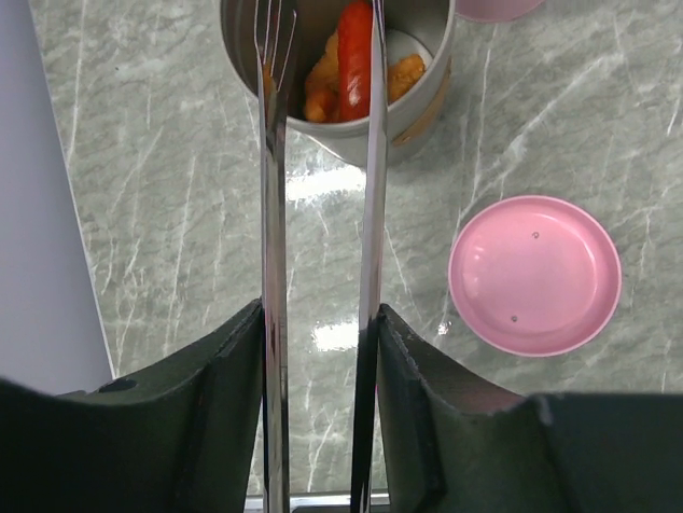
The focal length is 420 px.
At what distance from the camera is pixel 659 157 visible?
0.974 ft

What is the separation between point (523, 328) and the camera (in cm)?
30.9

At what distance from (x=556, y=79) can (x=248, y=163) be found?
246 mm

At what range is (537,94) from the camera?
309mm

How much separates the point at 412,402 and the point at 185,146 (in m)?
0.353

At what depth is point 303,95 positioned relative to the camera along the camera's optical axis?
0.300 meters

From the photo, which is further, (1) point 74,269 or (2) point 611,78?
(1) point 74,269

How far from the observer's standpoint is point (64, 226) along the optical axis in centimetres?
40.4

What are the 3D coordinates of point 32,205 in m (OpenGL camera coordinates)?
(-0.284, 0.047, -0.382)

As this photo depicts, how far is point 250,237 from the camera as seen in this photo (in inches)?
14.34

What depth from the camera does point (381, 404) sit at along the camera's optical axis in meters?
0.120

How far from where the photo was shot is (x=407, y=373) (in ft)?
0.278

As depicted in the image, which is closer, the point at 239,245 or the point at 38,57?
the point at 239,245

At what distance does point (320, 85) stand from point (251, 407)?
24.0cm

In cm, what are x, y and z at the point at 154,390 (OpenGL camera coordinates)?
(-3.2, -2.3, -7.1)

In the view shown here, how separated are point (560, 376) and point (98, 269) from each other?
1.367ft

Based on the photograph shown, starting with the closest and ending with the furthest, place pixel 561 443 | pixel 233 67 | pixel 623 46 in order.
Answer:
pixel 561 443, pixel 233 67, pixel 623 46
